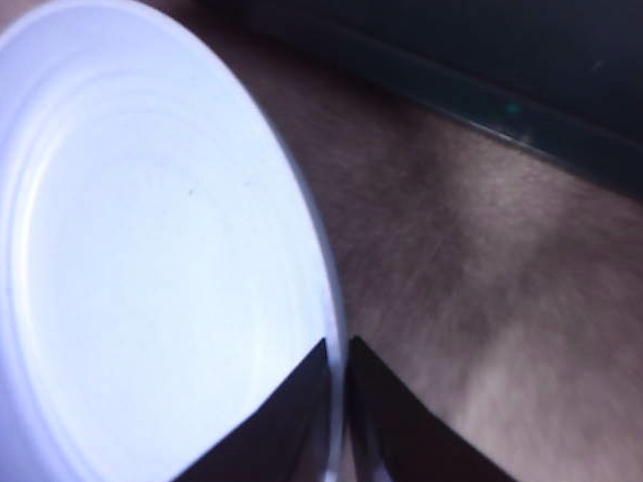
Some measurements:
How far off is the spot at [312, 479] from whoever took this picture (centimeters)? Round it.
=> 9
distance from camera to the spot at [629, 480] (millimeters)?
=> 118
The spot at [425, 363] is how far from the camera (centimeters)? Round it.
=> 14
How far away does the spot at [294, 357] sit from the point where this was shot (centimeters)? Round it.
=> 14
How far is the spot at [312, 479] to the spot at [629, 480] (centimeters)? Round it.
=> 8
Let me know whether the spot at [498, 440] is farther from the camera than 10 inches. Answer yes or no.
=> No
